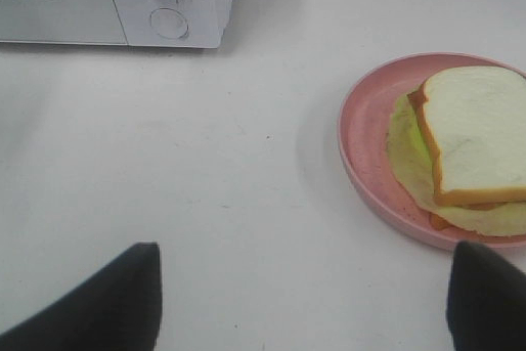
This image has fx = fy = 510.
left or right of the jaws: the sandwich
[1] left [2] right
[2]
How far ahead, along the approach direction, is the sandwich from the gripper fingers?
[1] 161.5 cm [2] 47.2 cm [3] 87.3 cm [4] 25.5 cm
[4]
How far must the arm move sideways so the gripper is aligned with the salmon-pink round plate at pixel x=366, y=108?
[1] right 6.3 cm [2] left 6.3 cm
[1]
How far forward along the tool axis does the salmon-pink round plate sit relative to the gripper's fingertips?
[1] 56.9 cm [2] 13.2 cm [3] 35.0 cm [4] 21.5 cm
[3]
